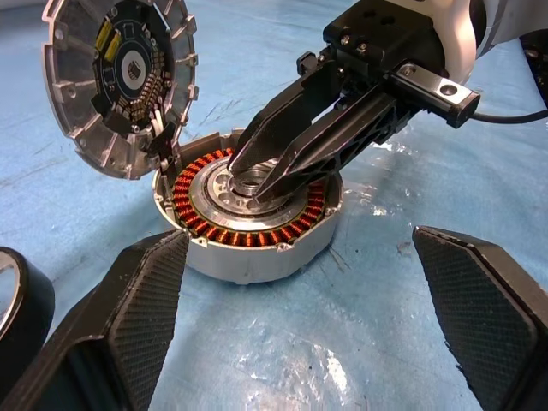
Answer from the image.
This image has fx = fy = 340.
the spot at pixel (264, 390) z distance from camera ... 130 mm
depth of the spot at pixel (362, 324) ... 155 mm
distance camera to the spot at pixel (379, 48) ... 142 mm
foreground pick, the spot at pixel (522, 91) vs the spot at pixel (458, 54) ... The spot at pixel (458, 54)
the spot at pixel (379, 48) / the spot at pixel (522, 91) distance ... 346 mm
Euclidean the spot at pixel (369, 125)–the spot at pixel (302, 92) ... 40 mm
